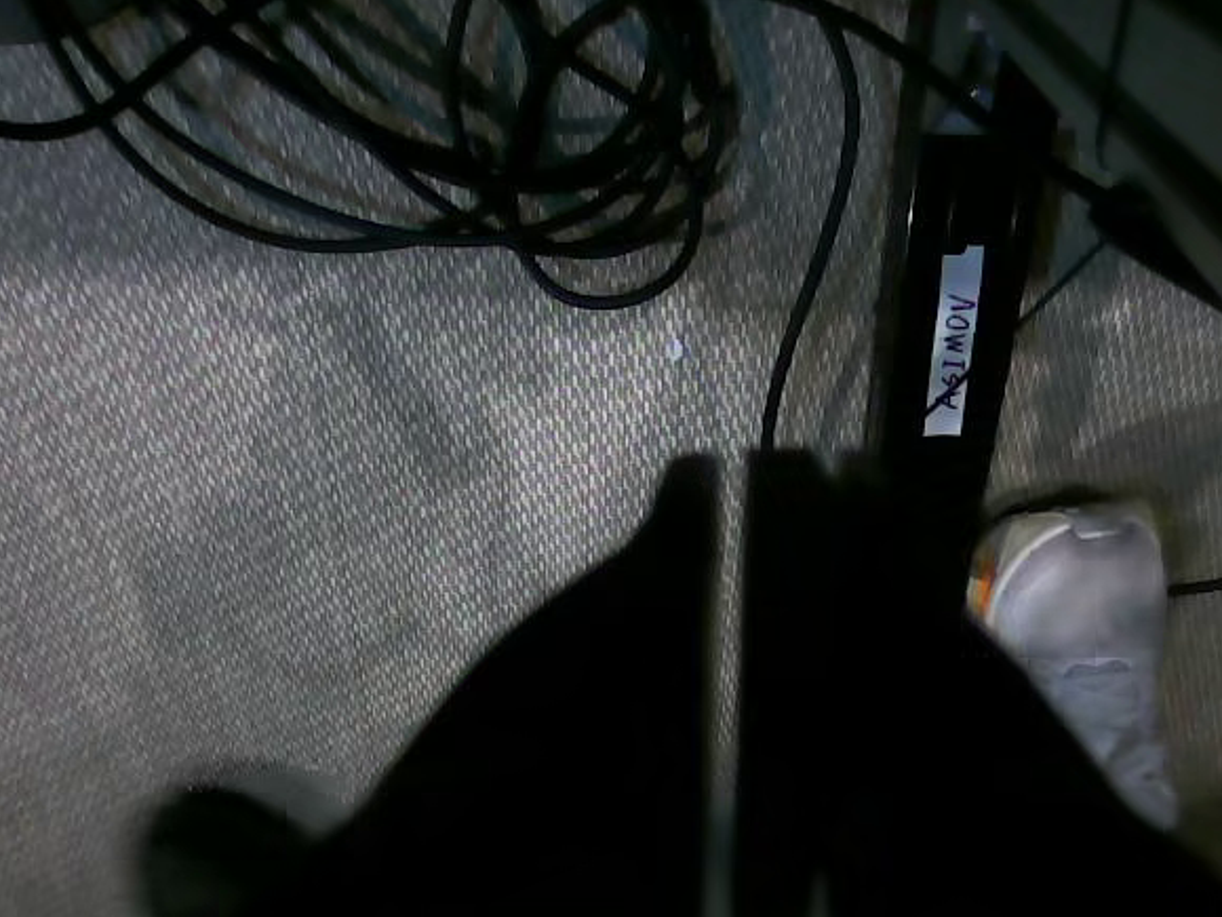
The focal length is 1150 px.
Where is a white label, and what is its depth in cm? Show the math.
Position in the image: (959, 283)
Endpoints: (941, 435), (965, 249)
Size in pixels = sqrt((965 - 941)^2 + (435 - 249)^2) = 188 px
Real size: about 10.3 cm
Distance from the camera = focal length * real size / size in pixels = 1150 * 10.3 / 188 = 63.0 cm
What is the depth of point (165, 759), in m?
0.866
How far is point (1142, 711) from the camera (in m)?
0.848
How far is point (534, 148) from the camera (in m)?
0.601
